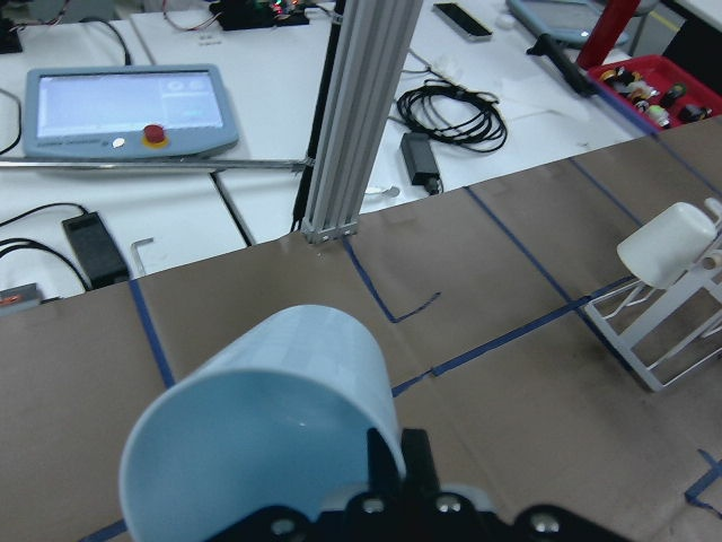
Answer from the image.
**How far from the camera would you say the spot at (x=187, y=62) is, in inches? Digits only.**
38.1

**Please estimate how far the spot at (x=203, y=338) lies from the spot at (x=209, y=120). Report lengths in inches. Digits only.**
16.9

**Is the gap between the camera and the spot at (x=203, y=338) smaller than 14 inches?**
no

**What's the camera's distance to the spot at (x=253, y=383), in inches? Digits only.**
7.9

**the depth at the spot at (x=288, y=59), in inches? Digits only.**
41.2

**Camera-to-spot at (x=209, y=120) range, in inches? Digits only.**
32.6

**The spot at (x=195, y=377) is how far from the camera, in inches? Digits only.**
5.2

